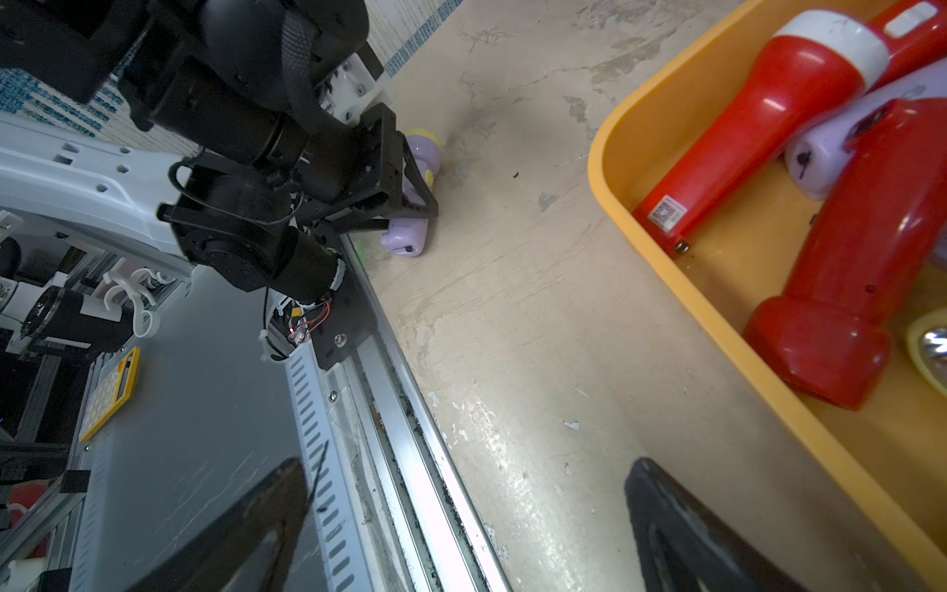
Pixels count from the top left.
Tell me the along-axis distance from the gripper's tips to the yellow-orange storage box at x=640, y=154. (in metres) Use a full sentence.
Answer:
The axial distance from the jaws to the yellow-orange storage box at x=640, y=154 is 0.168 metres.
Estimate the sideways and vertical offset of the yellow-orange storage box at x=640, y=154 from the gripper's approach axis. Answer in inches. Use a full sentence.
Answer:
To line the gripper up with the yellow-orange storage box at x=640, y=154 in its own frame, it should move 4.3 inches right and 2.6 inches up.
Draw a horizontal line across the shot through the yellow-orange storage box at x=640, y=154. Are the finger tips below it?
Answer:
Yes.
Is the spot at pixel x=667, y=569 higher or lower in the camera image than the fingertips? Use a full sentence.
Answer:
In the camera image, the spot at pixel x=667, y=569 appears lower than the fingertips.
